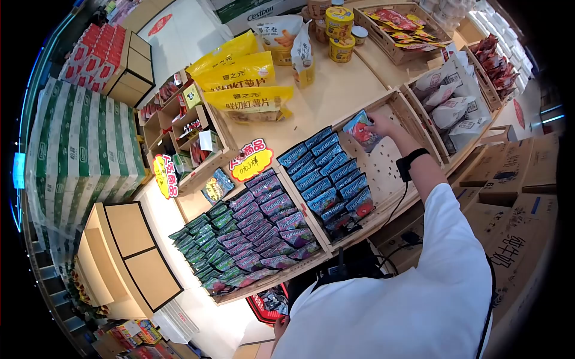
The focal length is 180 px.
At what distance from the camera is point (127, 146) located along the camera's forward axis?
3.897ft

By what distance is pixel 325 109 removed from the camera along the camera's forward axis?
2.456 feet

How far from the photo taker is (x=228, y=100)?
1.937ft

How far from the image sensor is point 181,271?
1430 mm

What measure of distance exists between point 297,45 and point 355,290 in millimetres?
720

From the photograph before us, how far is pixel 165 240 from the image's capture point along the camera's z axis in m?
1.45

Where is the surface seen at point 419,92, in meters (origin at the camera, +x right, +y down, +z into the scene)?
(0.563, -0.375, 0.598)

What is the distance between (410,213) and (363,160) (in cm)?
37.3

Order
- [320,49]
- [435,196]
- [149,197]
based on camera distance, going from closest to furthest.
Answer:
[435,196]
[320,49]
[149,197]

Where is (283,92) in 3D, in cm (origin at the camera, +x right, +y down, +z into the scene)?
(-2.5, -28.9, 57.5)

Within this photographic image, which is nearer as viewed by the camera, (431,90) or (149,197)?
(431,90)

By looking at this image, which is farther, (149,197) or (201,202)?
(149,197)

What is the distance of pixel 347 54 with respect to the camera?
666mm

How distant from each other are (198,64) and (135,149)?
1367 millimetres

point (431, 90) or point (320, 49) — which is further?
point (320, 49)

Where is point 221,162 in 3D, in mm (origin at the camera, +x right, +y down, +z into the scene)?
(-295, -66, 735)

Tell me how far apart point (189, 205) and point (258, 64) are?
0.69 m

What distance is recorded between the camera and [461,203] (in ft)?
1.73

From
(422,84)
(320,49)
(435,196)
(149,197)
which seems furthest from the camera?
(149,197)

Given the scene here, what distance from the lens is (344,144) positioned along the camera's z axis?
28.27 inches

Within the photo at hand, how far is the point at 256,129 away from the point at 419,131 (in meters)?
0.70

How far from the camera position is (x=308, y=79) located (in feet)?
2.33

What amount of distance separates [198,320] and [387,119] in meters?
2.39
